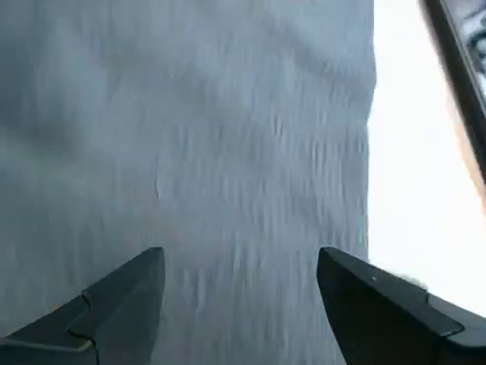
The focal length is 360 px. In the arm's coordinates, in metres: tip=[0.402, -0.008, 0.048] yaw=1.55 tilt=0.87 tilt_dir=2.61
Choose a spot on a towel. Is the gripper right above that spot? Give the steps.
Towel: at (224, 168)
Where the gripper would land: (167, 288)
Offset right in the image ~ 0.031 m
Offset up in the image ~ 0.066 m
Image right, in the arm's axes = (cos(yaw), sin(yaw)) = (cos(1.55), sin(1.55)) = (0.021, 1.000)
Image up, in the arm's axes = (-sin(yaw), cos(yaw)) = (-1.000, 0.021)
Move = offset right * image right + offset up * image up = 0.031 * (0.021, 1.000) + 0.066 * (-1.000, 0.021) = (-0.065, 0.032) m
Target = tip + move = (0.402, -0.008) + (-0.065, 0.032) = (0.337, 0.024) m
Distance to move = sqrt((-0.065)**2 + 0.032**2) = 0.072 m
Lined up (within 0.02 m)? 0.072 >= 0.02, so no
